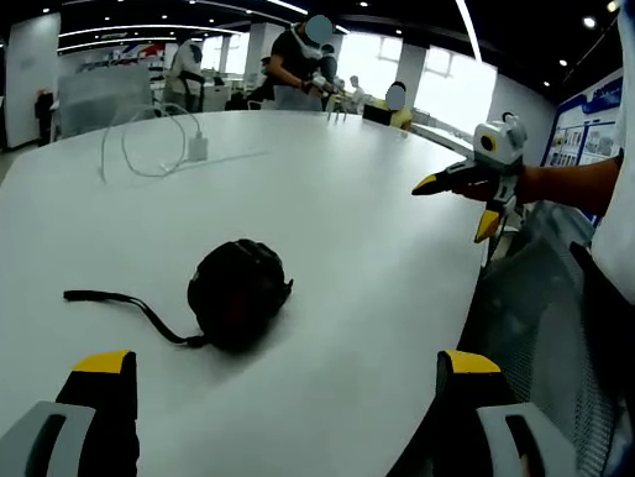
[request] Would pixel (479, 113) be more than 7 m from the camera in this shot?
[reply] No.
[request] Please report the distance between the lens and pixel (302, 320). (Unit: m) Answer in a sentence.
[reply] It's roughly 0.26 m from the lens.
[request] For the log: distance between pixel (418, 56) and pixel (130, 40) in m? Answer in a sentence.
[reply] That's roughly 6.85 m.
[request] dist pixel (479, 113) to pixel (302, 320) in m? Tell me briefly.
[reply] About 5.86 m, straight-line.
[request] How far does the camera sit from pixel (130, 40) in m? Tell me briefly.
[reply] About 3.73 m.
